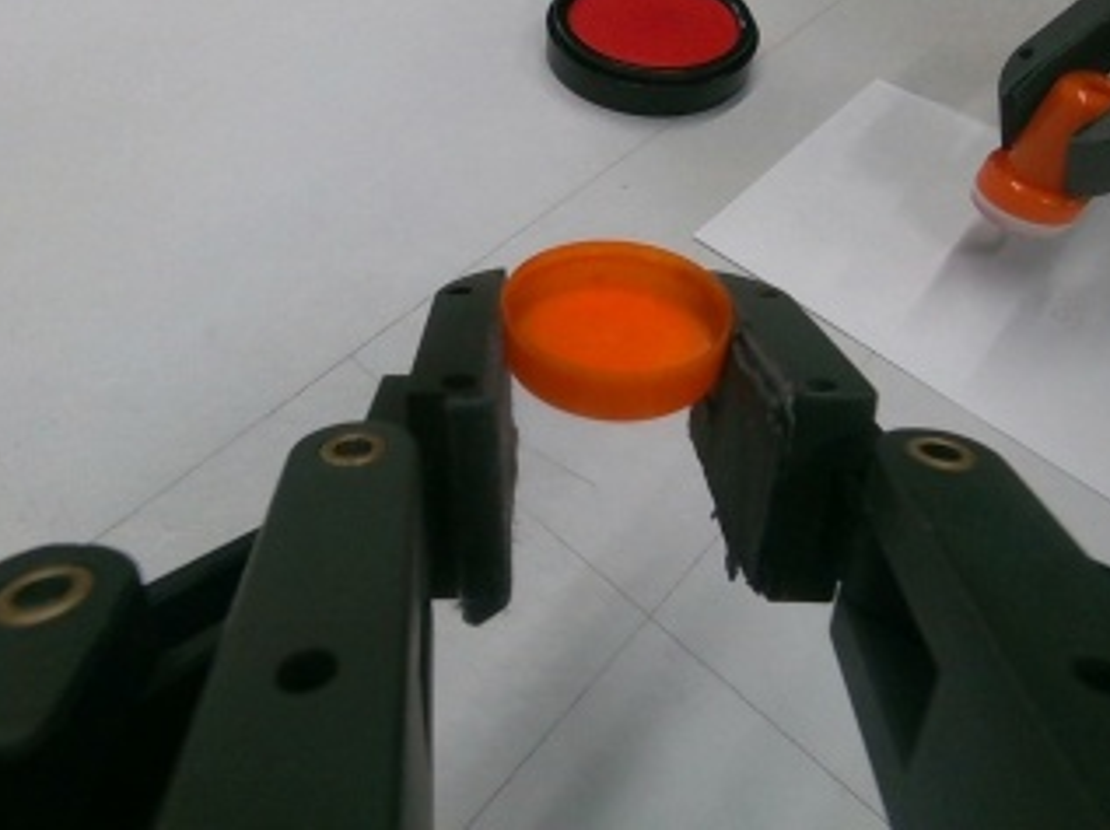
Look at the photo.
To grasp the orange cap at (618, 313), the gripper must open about 3.0 cm.
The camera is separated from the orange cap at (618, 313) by 10.5 cm.
